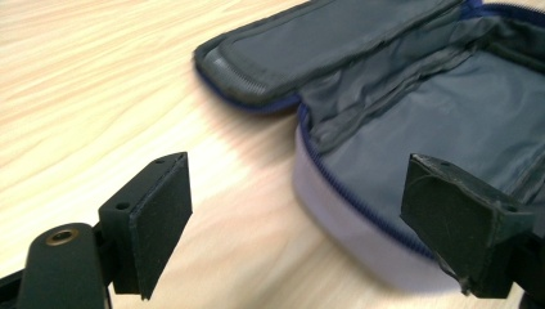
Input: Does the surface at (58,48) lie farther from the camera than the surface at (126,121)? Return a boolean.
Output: true
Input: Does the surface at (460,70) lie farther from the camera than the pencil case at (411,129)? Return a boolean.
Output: true
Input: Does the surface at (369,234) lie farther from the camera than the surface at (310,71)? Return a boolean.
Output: false
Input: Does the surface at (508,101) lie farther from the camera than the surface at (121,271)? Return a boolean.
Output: true
